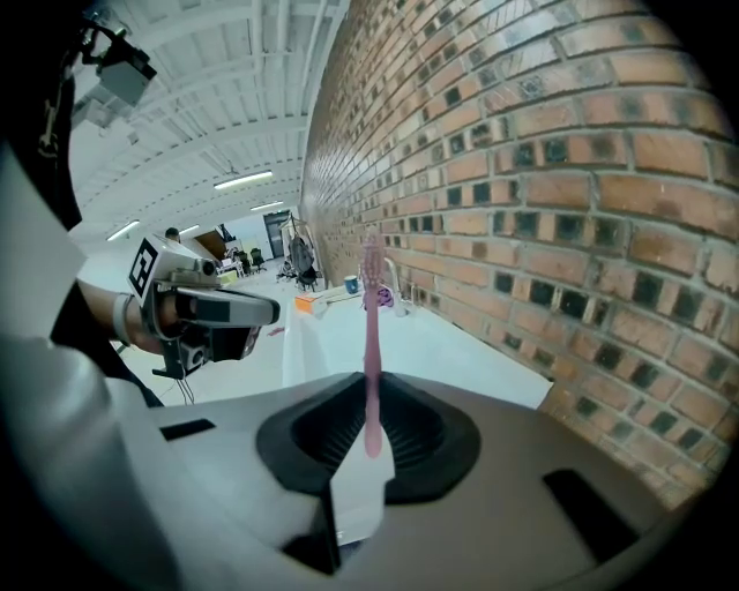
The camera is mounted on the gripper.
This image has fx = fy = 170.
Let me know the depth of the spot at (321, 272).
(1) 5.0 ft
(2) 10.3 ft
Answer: 2
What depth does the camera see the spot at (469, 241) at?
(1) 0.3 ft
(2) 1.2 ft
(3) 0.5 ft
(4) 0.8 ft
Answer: 2
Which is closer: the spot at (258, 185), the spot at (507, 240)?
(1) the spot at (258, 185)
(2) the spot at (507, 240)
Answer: 2
